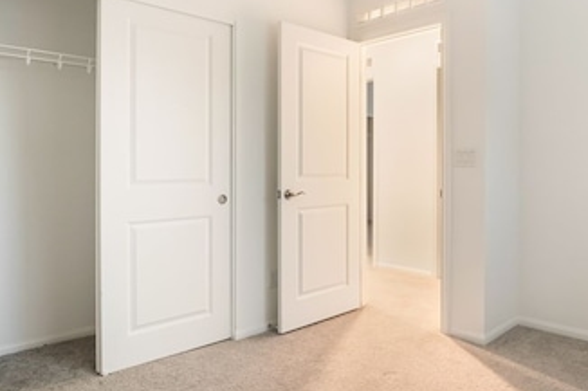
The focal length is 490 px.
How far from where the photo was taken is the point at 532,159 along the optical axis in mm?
3189

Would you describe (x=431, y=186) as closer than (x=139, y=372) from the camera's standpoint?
No

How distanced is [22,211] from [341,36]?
246cm

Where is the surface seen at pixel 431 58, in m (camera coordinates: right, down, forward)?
(1.41, -1.39, 4.70)

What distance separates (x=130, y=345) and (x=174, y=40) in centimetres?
174

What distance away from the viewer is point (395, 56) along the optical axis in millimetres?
4994

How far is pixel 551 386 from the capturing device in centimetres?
239

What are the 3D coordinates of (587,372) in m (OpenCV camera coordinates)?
(1.60, 0.96, 2.53)

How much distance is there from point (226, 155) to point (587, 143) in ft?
7.61

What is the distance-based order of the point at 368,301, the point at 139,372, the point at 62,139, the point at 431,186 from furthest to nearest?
the point at 431,186 > the point at 368,301 > the point at 62,139 > the point at 139,372

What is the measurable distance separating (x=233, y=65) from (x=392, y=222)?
107 inches

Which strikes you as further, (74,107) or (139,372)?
(74,107)

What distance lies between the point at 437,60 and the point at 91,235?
3.40 metres

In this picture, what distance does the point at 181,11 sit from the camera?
9.61 feet

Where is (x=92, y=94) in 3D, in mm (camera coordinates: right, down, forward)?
(-1317, -693, 3458)

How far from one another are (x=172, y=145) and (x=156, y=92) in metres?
0.31

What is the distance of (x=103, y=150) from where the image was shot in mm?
2754

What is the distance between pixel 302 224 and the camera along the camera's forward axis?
3386mm

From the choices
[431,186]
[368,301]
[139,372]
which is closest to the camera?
[139,372]

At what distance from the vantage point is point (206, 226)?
10.3 feet

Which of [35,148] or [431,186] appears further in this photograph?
[431,186]

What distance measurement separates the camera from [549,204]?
10.3 ft

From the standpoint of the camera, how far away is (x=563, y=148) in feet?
9.92
